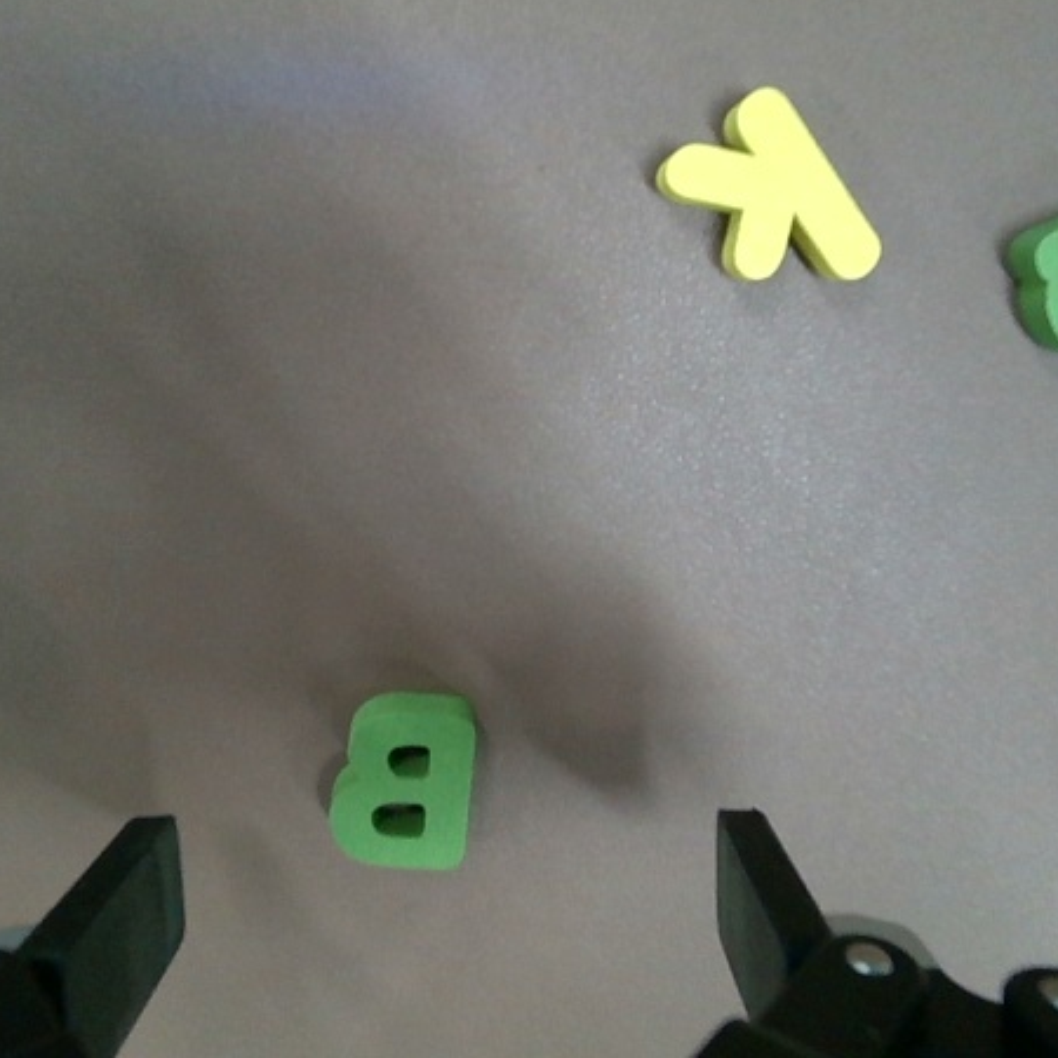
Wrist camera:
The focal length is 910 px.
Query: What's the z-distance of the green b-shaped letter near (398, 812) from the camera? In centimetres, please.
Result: 16.7 cm.
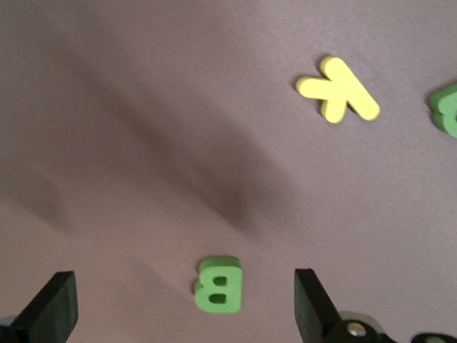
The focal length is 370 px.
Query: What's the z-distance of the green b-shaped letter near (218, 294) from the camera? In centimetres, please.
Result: 20.4 cm.
